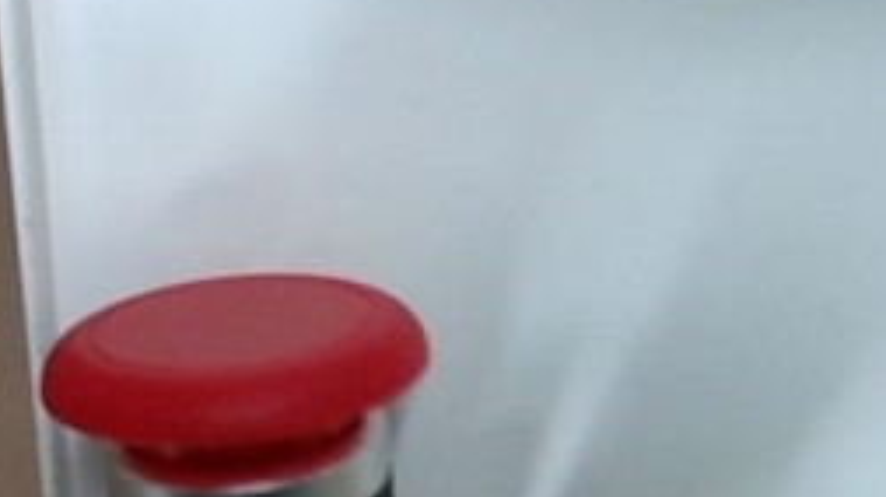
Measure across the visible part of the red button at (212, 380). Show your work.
True span ≈ 4.2 cm
Opposite edges: (47, 401), (430, 354)
Span in the image = √((430 − 47)² + (401 − 354)²) = 386 px
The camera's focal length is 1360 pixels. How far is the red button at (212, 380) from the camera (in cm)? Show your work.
Depth = focal length × true span / span in the image = 1360 × 4.2 / 386 = 14.8 cm
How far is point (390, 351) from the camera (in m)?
0.148
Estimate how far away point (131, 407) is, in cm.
13.9
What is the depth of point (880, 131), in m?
0.218
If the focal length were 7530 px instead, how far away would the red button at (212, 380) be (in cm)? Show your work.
Depth = focal length × true span / span in the image = 7530 × 4.2 / 386 = 81.9 cm
